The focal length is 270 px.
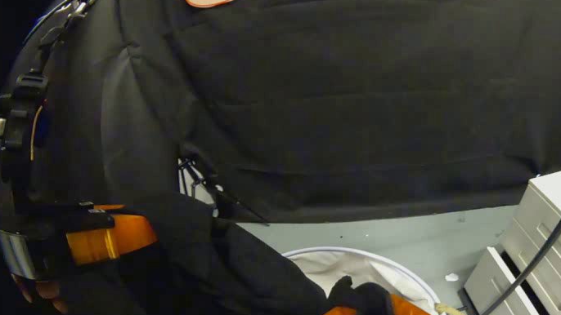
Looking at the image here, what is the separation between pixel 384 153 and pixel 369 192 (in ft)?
0.720

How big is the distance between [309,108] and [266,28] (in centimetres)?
33.0

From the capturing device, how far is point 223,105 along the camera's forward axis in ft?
2.904

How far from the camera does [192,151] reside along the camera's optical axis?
37.60 inches

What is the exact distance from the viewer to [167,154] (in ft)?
3.079

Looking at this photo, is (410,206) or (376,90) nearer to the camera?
(376,90)

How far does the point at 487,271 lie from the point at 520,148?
65.3cm

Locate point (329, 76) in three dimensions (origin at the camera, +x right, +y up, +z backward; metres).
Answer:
(0.134, 0.283, -0.759)

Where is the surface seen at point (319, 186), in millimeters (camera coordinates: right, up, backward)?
(153, -131, -1026)

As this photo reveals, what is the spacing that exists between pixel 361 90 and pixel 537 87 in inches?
27.68

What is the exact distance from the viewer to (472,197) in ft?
3.050

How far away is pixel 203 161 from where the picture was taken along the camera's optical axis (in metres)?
0.994

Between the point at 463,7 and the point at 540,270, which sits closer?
the point at 540,270

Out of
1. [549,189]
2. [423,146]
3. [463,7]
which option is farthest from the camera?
[423,146]

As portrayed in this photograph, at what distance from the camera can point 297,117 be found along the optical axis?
0.860m

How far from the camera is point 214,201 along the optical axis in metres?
1.123

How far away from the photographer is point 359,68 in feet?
2.377
